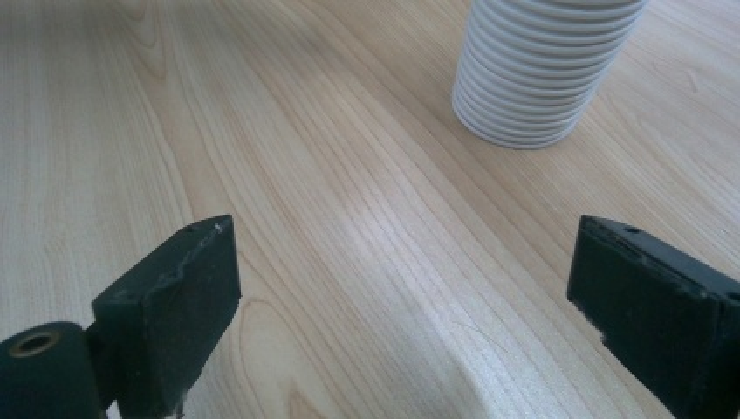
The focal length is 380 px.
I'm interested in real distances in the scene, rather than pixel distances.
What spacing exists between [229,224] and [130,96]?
0.657ft

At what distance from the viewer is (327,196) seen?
0.191m

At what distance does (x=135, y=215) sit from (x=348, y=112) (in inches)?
4.93

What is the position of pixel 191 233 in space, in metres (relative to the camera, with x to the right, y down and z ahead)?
(-0.039, 0.005, 0.084)

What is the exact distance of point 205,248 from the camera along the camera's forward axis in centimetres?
7.9

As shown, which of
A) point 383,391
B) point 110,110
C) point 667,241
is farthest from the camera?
point 110,110

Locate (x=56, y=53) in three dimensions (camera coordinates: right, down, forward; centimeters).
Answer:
(-21.8, -10.9, 26.3)

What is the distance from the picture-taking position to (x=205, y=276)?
79 millimetres

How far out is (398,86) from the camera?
0.237 m

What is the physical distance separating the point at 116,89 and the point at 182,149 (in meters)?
0.077

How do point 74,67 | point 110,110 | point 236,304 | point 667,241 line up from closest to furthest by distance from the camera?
point 236,304 < point 667,241 < point 110,110 < point 74,67

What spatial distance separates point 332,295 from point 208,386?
58mm

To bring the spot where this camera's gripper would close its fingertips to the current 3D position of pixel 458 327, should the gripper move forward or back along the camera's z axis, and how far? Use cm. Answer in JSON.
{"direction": "forward", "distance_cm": 4.2}

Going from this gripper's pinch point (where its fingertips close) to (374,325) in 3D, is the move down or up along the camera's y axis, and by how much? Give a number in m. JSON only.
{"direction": "down", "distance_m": 0.041}

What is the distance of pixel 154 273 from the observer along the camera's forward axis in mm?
67

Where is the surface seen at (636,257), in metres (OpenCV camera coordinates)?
(0.053, 0.010, 0.075)

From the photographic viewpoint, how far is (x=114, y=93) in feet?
0.779

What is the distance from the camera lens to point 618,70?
9.60 inches

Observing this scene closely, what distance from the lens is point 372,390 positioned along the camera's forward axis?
142mm

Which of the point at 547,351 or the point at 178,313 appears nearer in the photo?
the point at 178,313

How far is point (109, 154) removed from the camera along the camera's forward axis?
20.9cm

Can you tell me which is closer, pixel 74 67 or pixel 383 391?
pixel 383 391

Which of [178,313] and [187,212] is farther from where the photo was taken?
[187,212]

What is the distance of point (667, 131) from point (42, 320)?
32.4 cm

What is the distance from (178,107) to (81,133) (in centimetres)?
5.6

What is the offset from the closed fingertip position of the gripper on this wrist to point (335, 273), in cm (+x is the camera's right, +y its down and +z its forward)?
(-2.4, 2.2, 5.6)

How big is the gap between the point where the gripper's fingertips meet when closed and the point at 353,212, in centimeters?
7.5
